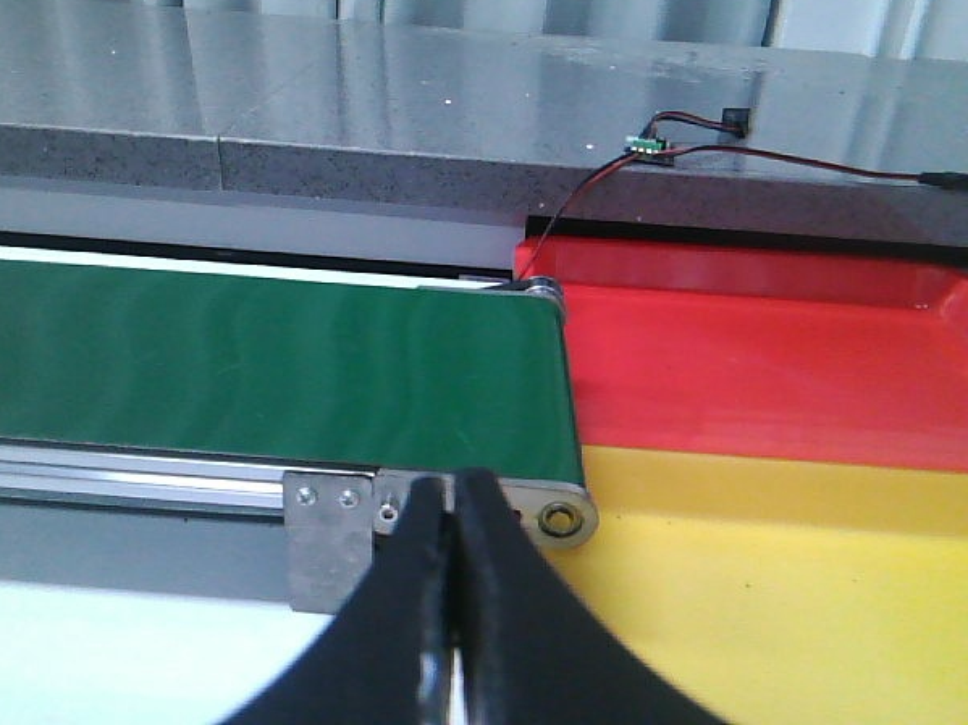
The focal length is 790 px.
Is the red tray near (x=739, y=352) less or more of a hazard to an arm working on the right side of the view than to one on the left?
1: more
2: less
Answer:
1
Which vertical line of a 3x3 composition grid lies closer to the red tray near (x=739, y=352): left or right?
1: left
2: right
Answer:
2
